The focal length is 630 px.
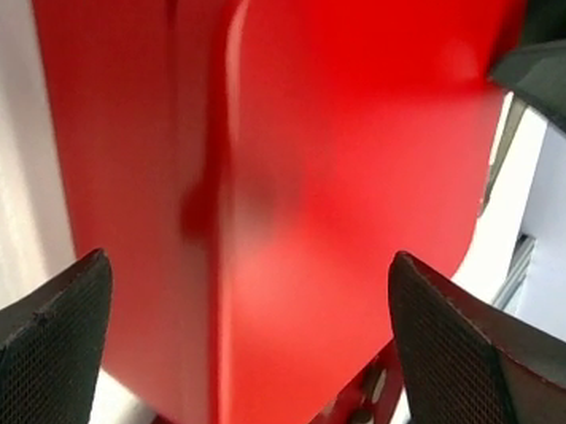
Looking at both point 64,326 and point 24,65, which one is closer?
point 64,326

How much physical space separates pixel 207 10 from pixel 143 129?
0.04m

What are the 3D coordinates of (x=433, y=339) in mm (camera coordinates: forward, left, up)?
(112, -27, -22)

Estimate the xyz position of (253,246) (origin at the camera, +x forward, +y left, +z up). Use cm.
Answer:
(15.1, 0.7, -0.8)

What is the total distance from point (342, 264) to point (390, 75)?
6.0cm

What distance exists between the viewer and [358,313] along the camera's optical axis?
0.733 feet

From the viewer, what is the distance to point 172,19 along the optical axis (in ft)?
0.40

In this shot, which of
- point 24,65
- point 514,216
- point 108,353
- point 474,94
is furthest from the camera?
point 514,216

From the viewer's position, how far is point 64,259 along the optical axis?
19.7 cm

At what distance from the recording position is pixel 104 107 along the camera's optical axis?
0.495 ft

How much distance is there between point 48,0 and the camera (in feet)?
0.49

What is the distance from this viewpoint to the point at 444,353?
10.5 centimetres

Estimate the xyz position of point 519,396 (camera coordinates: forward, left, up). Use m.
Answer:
(0.077, -0.028, -0.022)

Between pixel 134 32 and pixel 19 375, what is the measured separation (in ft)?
0.25

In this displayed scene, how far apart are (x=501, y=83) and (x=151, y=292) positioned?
0.16 m

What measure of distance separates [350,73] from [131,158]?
0.06 m

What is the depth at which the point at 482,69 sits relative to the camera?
231mm

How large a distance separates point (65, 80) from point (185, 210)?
2.00 inches

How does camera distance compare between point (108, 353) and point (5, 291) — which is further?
point (108, 353)

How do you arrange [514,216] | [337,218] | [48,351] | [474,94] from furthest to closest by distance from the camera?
1. [514,216]
2. [474,94]
3. [337,218]
4. [48,351]

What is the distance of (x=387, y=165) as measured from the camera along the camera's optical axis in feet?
0.64

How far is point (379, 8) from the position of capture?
155 mm

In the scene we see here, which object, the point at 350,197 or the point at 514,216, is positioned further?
the point at 514,216
